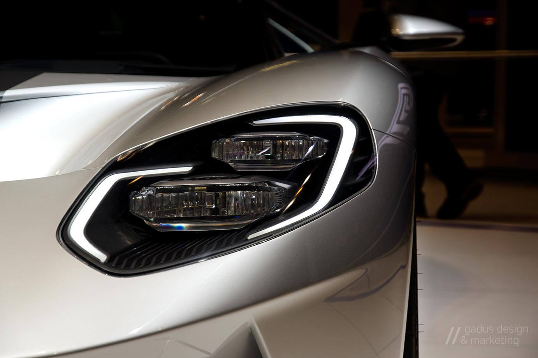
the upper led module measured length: 0.2 metres
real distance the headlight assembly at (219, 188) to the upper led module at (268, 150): 0.1 metres
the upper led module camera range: 1.4 metres
